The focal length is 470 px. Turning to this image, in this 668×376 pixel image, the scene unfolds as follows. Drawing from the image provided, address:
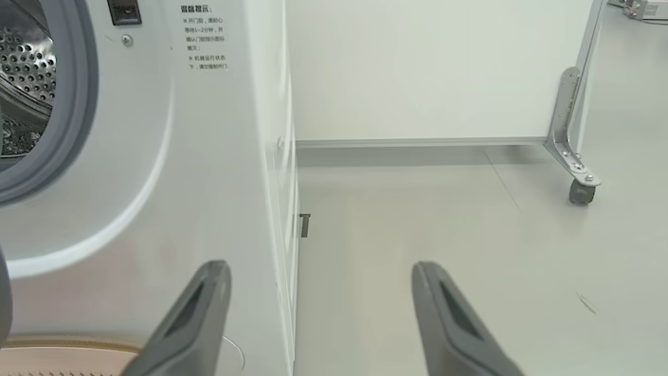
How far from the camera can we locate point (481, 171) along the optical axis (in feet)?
3.82

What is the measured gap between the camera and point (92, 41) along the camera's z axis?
38.3 cm

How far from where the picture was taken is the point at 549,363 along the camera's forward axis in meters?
0.64

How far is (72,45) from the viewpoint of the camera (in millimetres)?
377

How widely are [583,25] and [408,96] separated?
0.36 m

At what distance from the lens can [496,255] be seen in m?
0.87

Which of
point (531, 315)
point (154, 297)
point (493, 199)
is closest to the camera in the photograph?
point (154, 297)

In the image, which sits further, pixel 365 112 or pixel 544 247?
pixel 365 112

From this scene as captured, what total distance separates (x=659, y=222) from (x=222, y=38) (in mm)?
956

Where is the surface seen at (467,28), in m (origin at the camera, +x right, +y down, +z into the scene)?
(0.264, -0.313, 1.011)

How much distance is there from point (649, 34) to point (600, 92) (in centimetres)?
106.5

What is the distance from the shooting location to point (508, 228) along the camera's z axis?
0.94 m

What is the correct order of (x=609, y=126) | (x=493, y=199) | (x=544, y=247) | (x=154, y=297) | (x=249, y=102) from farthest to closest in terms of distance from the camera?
(x=609, y=126)
(x=493, y=199)
(x=544, y=247)
(x=154, y=297)
(x=249, y=102)

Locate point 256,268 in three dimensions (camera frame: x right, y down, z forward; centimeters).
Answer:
(-8.2, 8.3, 47.2)

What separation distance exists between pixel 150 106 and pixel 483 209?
0.78 metres

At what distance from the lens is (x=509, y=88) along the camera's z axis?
42.24 inches

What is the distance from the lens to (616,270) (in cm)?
82.1

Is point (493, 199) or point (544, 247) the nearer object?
point (544, 247)

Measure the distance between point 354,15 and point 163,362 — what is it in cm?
98.5

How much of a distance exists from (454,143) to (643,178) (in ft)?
1.44

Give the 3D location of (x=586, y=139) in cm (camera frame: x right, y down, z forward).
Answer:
(67.6, -12.5, 132.2)

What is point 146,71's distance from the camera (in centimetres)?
39.3

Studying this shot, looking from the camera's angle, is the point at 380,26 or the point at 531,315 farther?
the point at 380,26
